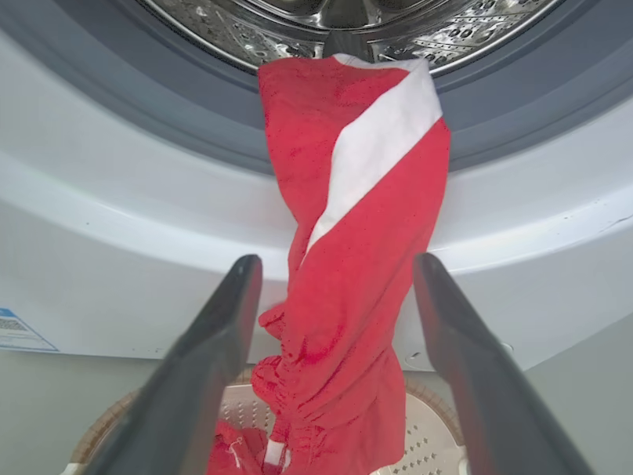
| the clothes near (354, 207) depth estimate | 19.5 cm |
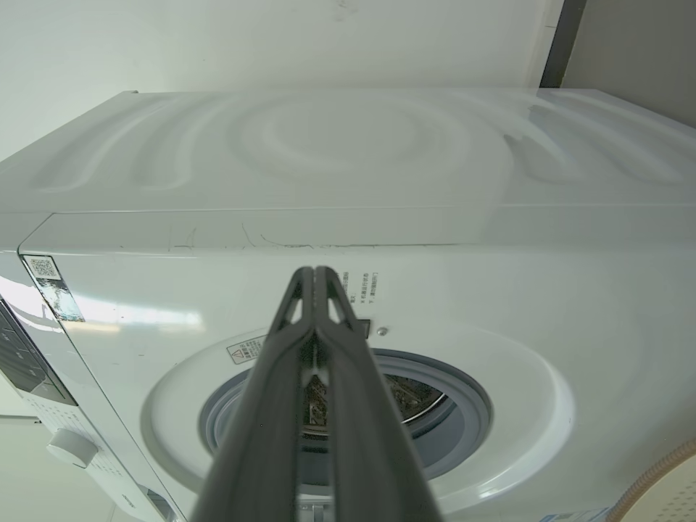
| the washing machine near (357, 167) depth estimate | 35.2 cm |
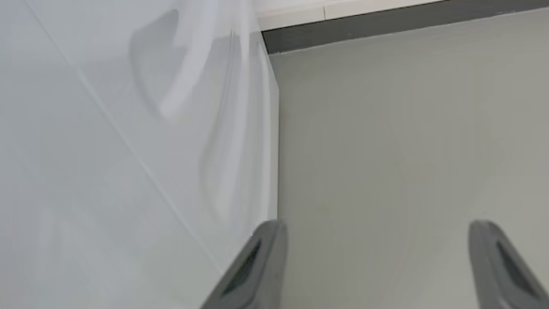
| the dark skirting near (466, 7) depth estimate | 76.7 cm |
